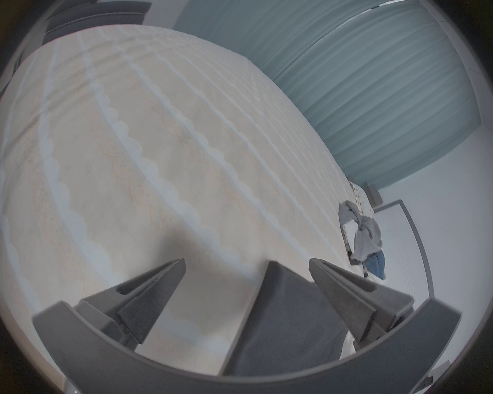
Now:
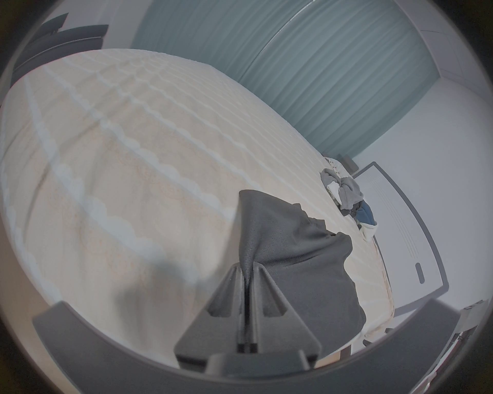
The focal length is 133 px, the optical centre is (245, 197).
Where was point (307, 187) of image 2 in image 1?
[314, 229]
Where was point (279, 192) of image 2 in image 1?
[255, 244]
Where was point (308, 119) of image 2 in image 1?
[341, 136]
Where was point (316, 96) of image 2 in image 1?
[355, 113]
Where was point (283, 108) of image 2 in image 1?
[317, 119]
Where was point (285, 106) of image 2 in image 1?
[319, 117]
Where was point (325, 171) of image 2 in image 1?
[346, 203]
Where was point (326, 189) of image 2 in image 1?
[341, 229]
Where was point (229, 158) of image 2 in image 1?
[179, 175]
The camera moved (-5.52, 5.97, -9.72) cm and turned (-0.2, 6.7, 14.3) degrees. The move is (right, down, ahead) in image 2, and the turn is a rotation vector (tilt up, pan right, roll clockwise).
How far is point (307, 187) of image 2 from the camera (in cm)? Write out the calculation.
In image 1: (314, 229)
Lens distortion: too large to triangulate
Depth ~ 35.6 cm
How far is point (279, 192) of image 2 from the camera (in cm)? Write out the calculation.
In image 1: (255, 244)
Lens distortion: small
With the camera's turn undone = (255, 244) rotated by (0.2, -6.7, -14.3) degrees = (251, 241)
Shift in y = 241 - 192 = 49 px
Pixels from centre = 241 - 197 = 44 px
Depth = (focal length * move down - pixels from centre * move ahead) / shift = (133 * 5.97 - 44 * (-9.72)) / 49 = (794.01 - (-427.68)) / 49 = 1221.69 / 49 = 24.9 cm
